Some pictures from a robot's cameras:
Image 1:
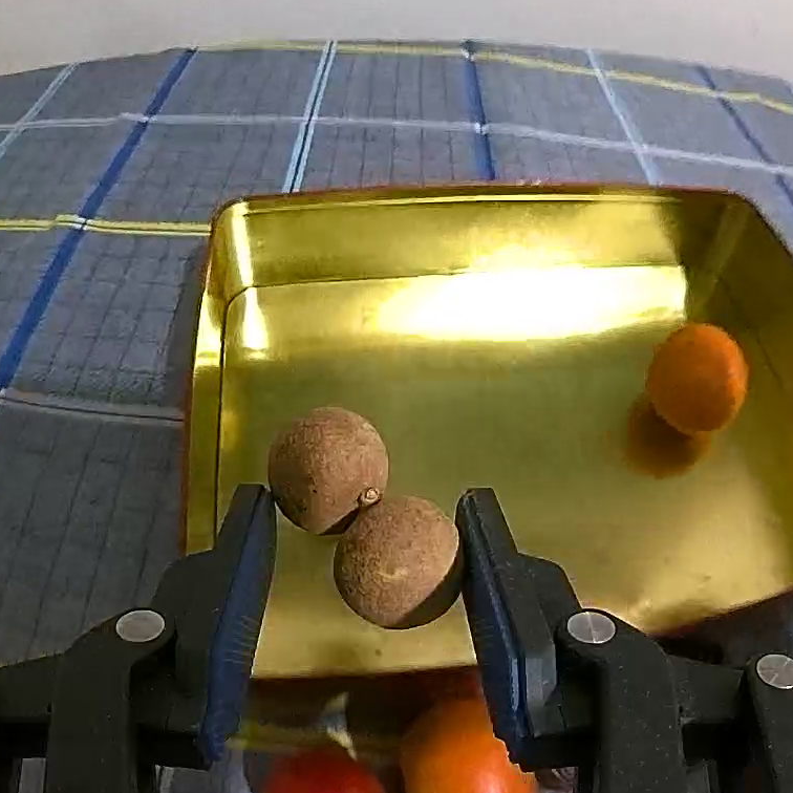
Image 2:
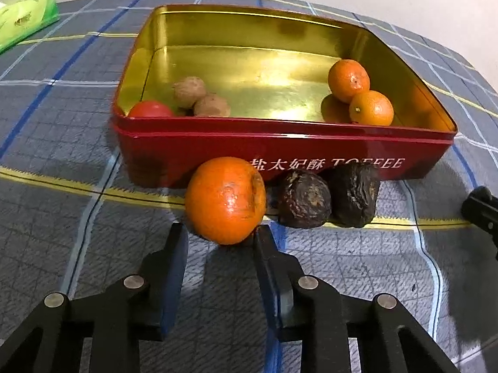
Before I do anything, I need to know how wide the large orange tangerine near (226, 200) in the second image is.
I'd say 4 centimeters.
